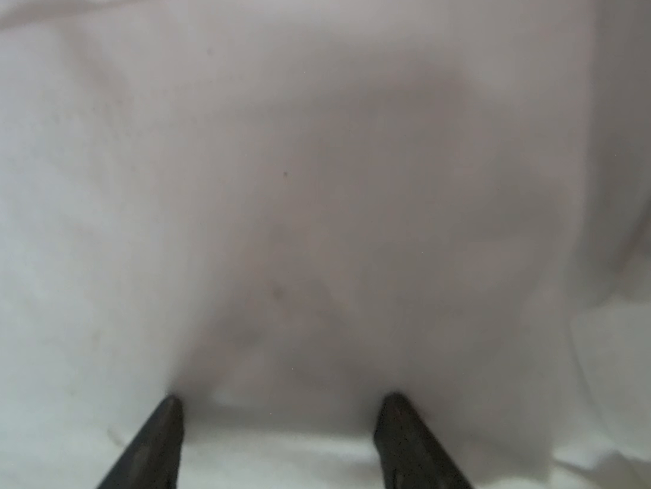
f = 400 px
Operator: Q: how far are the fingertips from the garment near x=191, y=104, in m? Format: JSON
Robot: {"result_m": 0.07}
